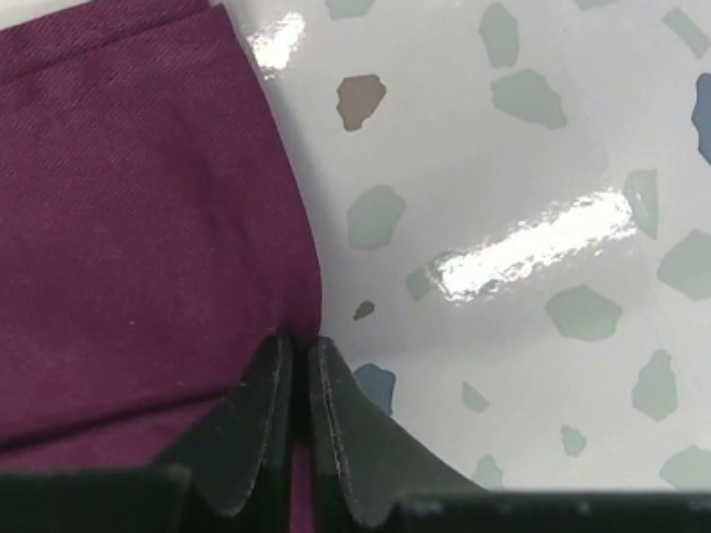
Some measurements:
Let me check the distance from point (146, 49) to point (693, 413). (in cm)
13.7
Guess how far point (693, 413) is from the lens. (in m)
0.160
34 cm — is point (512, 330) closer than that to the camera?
Yes
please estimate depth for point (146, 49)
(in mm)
127
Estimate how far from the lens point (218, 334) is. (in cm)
14.8
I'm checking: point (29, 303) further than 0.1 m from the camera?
Yes
